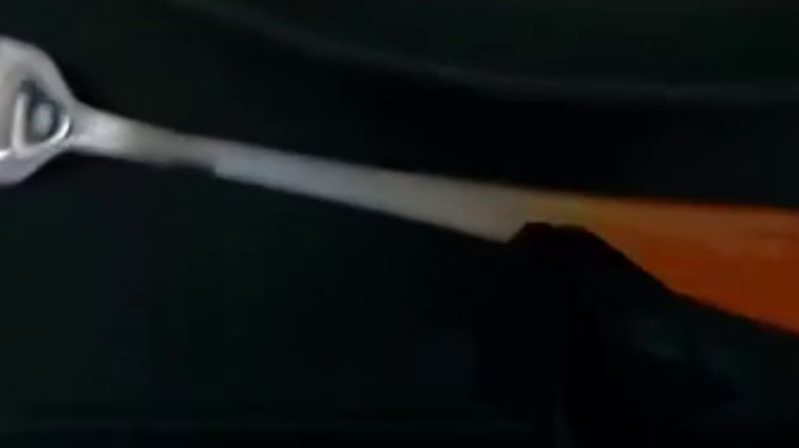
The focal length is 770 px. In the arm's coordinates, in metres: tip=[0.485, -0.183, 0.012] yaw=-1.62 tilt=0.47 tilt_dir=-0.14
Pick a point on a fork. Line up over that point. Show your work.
Fork: pixel (328, 178)
Going straight down, the gripper lands at: (561, 267)
Error right in the image: about -0.035 m
Error up in the image: about 0.013 m
Image right, in the arm's axes = (cos(yaw), sin(yaw)) = (cos(-1.62), sin(-1.62)) = (-0.049, -0.999)
Image up, in the arm's axes = (-sin(yaw), cos(yaw)) = (0.999, -0.049)
Move = error right * image right + error up * image up = -0.035 * (-0.049, -0.999) + 0.013 * (0.999, -0.049) = (0.015, 0.034) m
New position = tip + move = (0.485, -0.183) + (0.015, 0.034) = (0.500, -0.149) m
Length of the move = sqrt(0.015^2 + 0.034^2) = 0.037 m
Lined up already (within 0.02 m)? 0.037 >= 0.02, so no
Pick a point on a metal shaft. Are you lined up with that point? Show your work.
Metal shaft: pixel (444, 200)
Going straight down, the gripper lands at: (561, 267)
Error right in the image: about -0.018 m
Error up in the image: about 0.010 m
Image right, in the arm's axes = (cos(yaw), sin(yaw)) = (cos(-1.62), sin(-1.62)) = (-0.049, -0.999)
Image up, in the arm's axes = (-sin(yaw), cos(yaw)) = (0.999, -0.049)
Move = error right * image right + error up * image up = -0.018 * (-0.049, -0.999) + 0.010 * (0.999, -0.049) = (0.011, 0.017) m
New position = tip + move = (0.485, -0.183) + (0.011, 0.017) = (0.496, -0.166) m
Length of the move = sqrt(0.011^2 + 0.017^2) = 0.02025 m
Lined up (within 0.02 m)? 0.02025 >= 0.02, so no
